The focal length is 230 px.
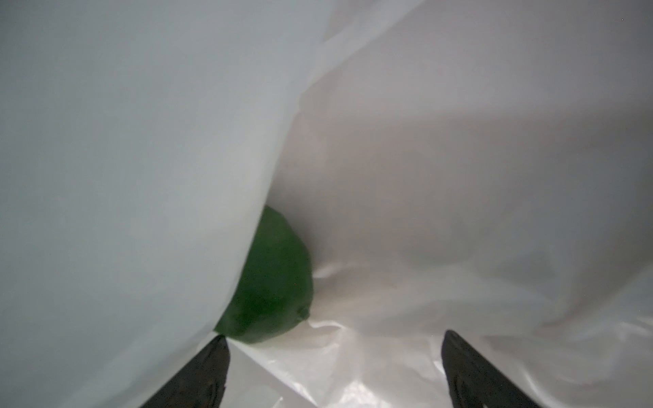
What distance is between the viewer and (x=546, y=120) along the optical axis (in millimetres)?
86

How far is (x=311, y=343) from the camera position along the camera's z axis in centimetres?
15.8

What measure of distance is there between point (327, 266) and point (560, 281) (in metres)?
0.11

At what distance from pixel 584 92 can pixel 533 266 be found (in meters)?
0.06

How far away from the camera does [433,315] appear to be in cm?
11.5

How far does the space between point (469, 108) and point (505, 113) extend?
1.3 centimetres

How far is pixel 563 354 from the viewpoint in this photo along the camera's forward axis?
93 millimetres

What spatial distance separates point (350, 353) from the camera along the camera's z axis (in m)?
0.14

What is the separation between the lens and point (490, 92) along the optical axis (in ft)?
0.30

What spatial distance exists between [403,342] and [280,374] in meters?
0.11

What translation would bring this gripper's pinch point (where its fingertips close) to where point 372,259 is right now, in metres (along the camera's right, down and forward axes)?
(0.024, -0.026, 0.032)

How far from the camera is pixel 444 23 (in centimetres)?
9.6

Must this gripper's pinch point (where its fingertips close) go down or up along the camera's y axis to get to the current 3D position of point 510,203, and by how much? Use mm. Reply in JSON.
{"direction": "up", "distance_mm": 54}

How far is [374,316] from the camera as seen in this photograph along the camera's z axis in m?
0.13

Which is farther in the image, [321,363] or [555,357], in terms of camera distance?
[321,363]

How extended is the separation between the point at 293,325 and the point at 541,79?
0.507ft

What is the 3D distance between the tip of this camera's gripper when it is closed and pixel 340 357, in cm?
6.5

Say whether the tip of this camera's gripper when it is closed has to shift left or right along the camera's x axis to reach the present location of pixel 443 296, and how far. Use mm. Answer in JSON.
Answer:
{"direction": "right", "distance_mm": 55}

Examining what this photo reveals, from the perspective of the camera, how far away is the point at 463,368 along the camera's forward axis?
7.7 cm

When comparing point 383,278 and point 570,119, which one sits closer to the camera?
point 570,119

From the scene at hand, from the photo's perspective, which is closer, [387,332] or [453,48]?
[453,48]

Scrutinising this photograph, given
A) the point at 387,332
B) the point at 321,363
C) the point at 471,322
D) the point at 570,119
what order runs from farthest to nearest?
1. the point at 321,363
2. the point at 387,332
3. the point at 471,322
4. the point at 570,119

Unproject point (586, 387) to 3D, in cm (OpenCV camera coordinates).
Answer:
(10.2, 6.6, 9.1)

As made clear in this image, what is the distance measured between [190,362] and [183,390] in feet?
0.03

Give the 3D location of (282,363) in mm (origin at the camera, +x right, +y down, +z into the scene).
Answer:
(-37, 107, 173)

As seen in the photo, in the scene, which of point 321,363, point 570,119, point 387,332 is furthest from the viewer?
point 321,363

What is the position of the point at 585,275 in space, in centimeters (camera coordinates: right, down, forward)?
(9.6, 2.2, 8.7)
